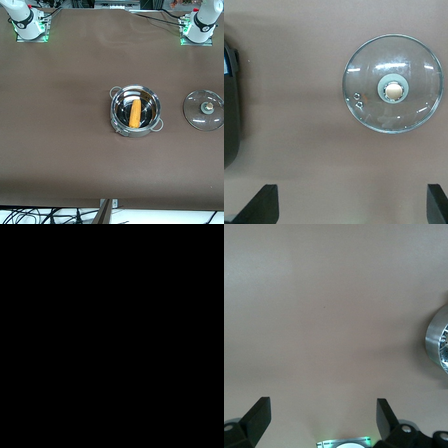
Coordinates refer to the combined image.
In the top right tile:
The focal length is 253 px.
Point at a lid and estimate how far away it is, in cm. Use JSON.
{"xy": [371, 98], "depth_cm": 60.7}
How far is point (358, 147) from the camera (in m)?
0.634
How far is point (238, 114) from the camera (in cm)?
58.2
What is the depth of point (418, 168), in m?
0.644
